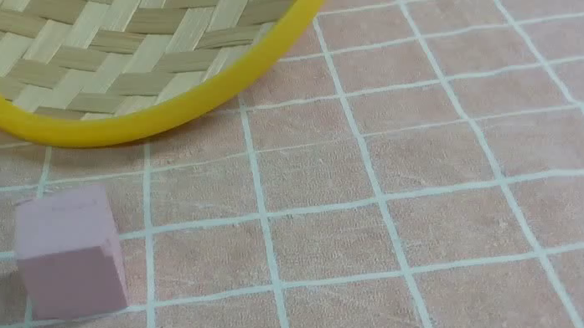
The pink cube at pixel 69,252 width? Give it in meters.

0.04 meters

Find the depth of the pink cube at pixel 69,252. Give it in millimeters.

264 millimeters

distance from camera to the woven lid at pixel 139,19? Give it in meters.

0.41 meters

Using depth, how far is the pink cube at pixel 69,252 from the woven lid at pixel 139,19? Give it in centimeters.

19 centimeters

